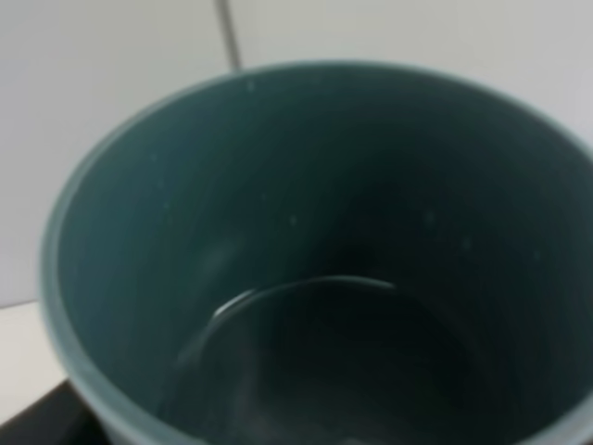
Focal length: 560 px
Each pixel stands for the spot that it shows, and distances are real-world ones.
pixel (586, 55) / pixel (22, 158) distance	39.4 cm
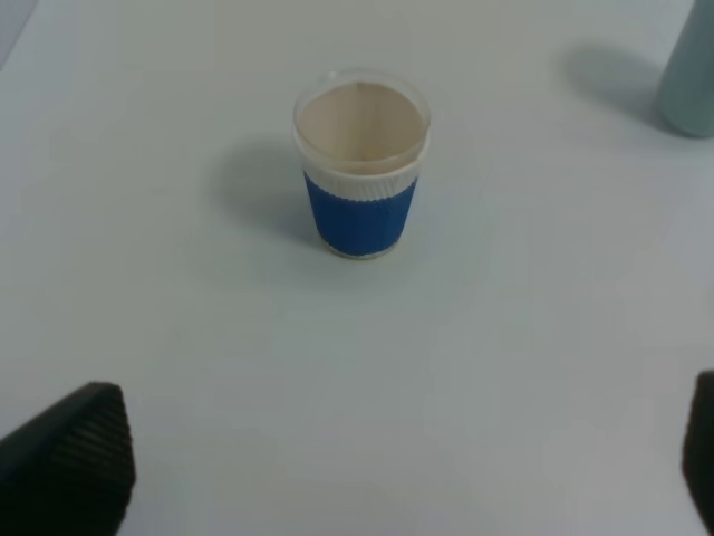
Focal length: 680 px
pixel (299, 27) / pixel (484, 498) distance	41.0 cm
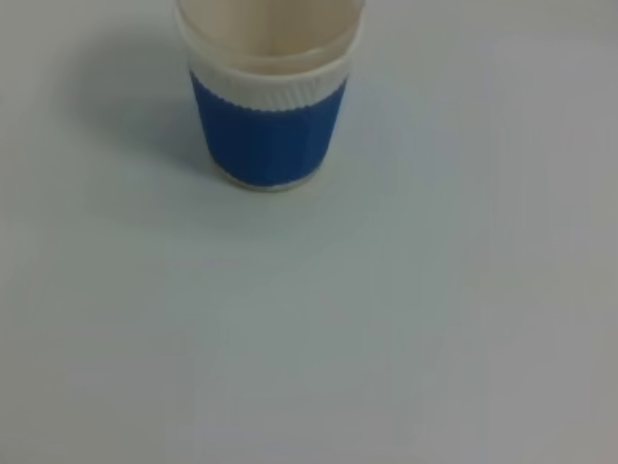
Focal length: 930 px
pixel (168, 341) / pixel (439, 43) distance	21.8 cm
